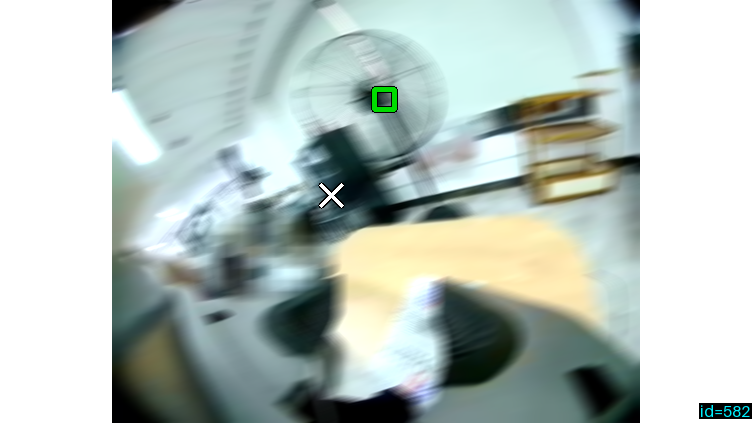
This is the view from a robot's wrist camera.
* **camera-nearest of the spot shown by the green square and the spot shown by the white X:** the spot shown by the green square
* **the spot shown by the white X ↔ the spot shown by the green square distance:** 836 millimeters
